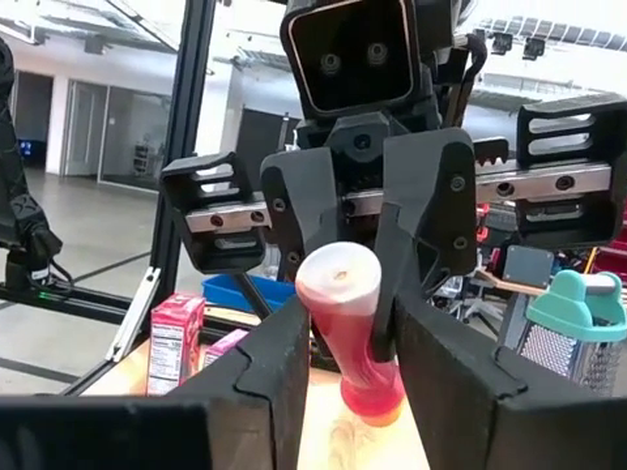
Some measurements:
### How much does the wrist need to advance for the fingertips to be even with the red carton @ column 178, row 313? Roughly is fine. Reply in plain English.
Along where the gripper points, the separation between its tips and the red carton @ column 178, row 313 is 32 centimetres.

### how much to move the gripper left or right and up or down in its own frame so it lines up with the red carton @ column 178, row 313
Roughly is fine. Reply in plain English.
In the tool frame, pointing the fingers straight at the red carton @ column 178, row 313 calls for a shift of 16 centimetres to the left and 19 centimetres down.

